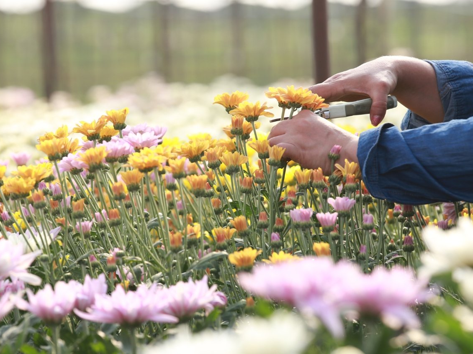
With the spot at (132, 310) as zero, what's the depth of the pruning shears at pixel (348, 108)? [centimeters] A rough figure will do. 33
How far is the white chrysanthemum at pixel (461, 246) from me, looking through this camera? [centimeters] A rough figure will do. 69
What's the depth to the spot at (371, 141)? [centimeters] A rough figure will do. 96
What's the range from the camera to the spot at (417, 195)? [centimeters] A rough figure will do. 97
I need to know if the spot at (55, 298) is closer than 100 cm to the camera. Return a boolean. true
